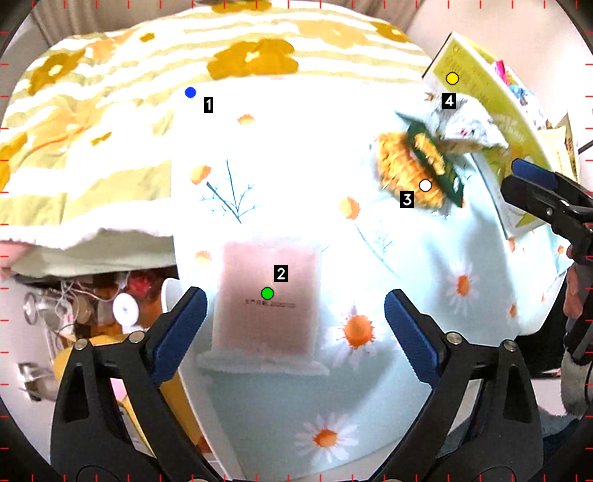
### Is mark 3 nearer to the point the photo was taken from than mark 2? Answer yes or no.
No.

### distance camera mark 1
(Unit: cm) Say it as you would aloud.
Twenty-one centimetres.

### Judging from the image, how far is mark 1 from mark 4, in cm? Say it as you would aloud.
Thirty-seven centimetres.

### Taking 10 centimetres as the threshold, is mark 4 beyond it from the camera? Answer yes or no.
Yes.

